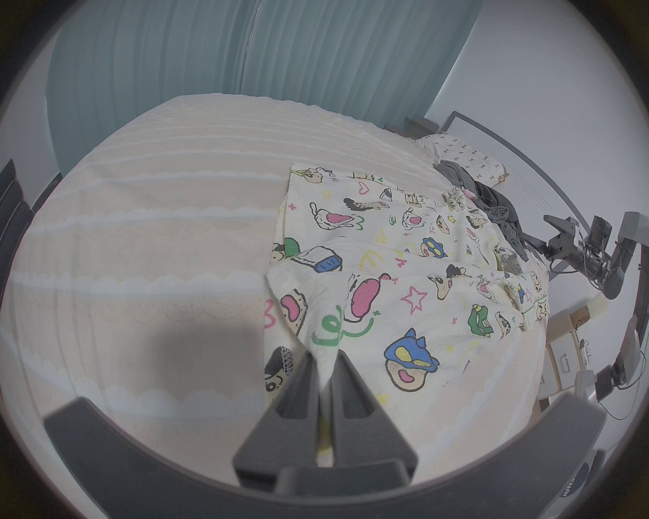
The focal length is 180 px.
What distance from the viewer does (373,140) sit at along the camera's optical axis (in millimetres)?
570

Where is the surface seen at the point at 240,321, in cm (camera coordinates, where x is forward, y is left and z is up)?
(10.3, 5.3, -4.0)

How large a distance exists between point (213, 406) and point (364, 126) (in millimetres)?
1137

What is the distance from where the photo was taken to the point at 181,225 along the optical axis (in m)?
0.130

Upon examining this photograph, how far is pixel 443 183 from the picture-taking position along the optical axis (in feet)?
1.764

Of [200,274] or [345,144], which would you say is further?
[345,144]

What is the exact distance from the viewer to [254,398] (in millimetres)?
78

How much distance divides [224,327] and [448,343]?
0.174m

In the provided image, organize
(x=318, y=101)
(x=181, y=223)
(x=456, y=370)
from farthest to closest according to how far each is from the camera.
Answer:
(x=318, y=101), (x=181, y=223), (x=456, y=370)

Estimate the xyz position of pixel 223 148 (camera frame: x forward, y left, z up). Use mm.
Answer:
(235, 165, 183)

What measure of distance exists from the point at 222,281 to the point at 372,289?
0.108 meters

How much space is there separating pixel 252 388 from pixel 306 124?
61.8 cm

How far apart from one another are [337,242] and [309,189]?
9.9 cm

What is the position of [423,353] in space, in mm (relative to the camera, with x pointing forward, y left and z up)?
(111, -75, -71)

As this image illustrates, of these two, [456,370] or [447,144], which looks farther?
[447,144]

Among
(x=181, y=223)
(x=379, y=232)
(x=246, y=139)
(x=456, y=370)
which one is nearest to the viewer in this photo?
(x=456, y=370)

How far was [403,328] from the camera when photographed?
0.116m

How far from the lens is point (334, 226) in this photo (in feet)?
0.568

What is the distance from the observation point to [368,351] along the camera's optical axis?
3.90 inches

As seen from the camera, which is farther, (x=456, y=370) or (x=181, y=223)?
(x=181, y=223)

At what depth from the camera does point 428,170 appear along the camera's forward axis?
21.93 inches

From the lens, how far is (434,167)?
70.1 centimetres
